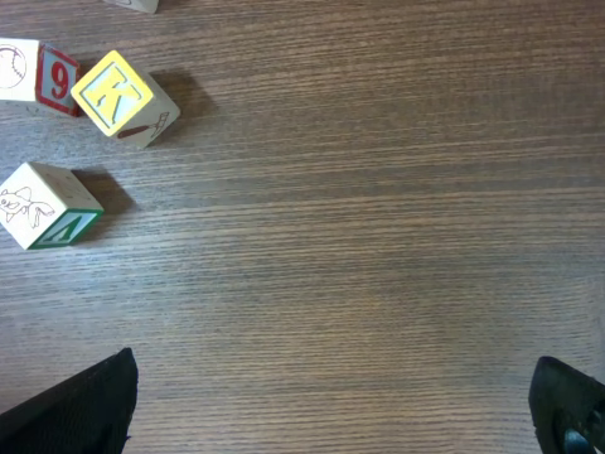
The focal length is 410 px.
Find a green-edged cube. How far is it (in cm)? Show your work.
Pixel: (46, 204)
Endpoints: (13, 172), (75, 240)
Size in pixels = √((75 - 13)² + (240 - 172)²) = 92 px
Physical size ≈ 4.2 cm
Distance from the camera = focal length · physical size / size in pixels = 410 · 4.2 / 92 = 18.7 cm
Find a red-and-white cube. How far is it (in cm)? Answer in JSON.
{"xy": [23, 71], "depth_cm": 19.0}
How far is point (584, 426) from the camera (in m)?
0.075
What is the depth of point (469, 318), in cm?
20.9
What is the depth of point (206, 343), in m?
0.216
